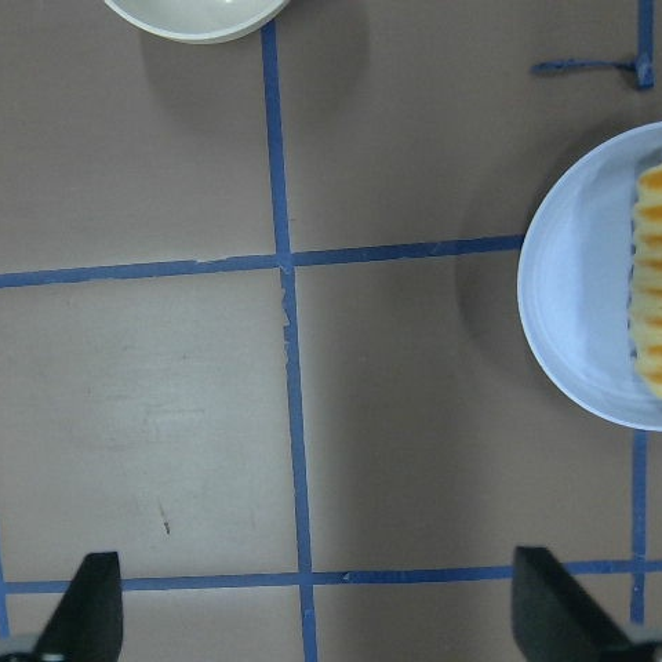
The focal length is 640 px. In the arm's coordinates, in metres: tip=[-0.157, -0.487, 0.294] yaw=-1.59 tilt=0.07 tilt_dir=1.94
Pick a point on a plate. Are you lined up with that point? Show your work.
Plate: pixel (577, 295)
Going straight down, the gripper lands at: (306, 357)
Offset right in the image ≈ 0.186 m
Offset up in the image ≈ 0.044 m
Image right, in the arm's axes = (cos(yaw), sin(yaw)) = (cos(-1.59), sin(-1.59)) = (-0.019, -1.000)
Image up, in the arm's axes = (-sin(yaw), cos(yaw)) = (1.000, -0.019)
Move = offset right × image right + offset up × image up = 0.186 × (-0.019, -1.000) + 0.044 × (1.000, -0.019) = (0.040, -0.187) m
Goal = tip + move = (-0.157, -0.487) + (0.040, -0.187) = (-0.117, -0.674) m
Length of the move = √(0.040² + (-0.187)²) = 0.191 m
Lined up (within 0.02 m)? 0.191 ≥ 0.02, so no
